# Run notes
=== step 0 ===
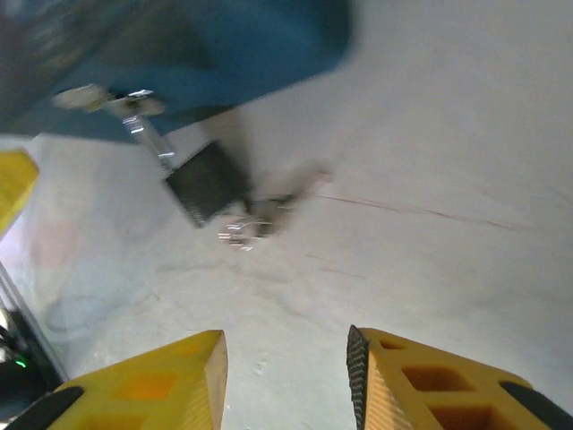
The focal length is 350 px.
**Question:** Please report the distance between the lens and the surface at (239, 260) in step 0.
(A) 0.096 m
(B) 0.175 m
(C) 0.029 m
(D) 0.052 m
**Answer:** (B) 0.175 m

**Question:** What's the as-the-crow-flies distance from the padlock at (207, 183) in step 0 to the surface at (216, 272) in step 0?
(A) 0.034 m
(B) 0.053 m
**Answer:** (B) 0.053 m

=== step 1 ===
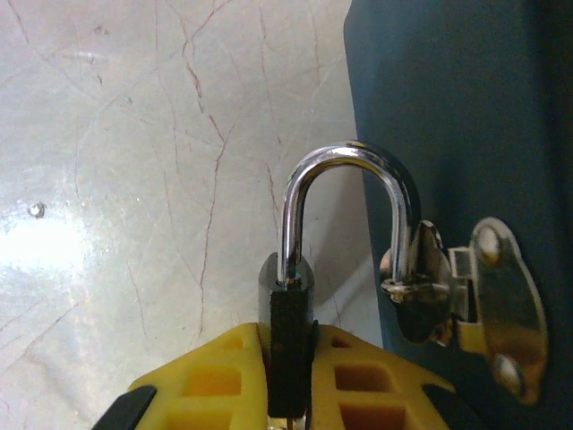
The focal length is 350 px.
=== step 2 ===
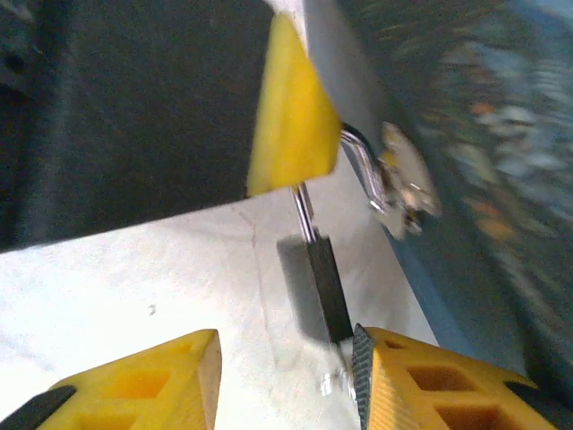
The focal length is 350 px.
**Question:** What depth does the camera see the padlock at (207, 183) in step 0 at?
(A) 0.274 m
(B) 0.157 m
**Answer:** (B) 0.157 m

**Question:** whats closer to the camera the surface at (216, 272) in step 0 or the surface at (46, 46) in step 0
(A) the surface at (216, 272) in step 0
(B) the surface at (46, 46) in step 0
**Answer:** (B) the surface at (46, 46) in step 0

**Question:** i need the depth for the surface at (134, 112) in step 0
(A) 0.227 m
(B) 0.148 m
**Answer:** (B) 0.148 m

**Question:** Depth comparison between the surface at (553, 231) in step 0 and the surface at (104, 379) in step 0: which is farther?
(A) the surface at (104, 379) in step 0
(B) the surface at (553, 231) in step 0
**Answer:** (B) the surface at (553, 231) in step 0

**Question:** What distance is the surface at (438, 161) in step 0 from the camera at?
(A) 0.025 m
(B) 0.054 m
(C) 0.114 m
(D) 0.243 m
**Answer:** (C) 0.114 m

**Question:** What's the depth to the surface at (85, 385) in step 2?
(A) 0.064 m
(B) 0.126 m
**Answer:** (A) 0.064 m

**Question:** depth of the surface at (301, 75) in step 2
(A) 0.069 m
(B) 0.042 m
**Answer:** (A) 0.069 m

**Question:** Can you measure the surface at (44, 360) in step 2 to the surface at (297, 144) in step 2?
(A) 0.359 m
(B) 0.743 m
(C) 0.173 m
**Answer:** (C) 0.173 m

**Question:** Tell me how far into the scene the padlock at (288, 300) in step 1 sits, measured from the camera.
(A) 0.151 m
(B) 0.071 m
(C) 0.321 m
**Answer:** (B) 0.071 m

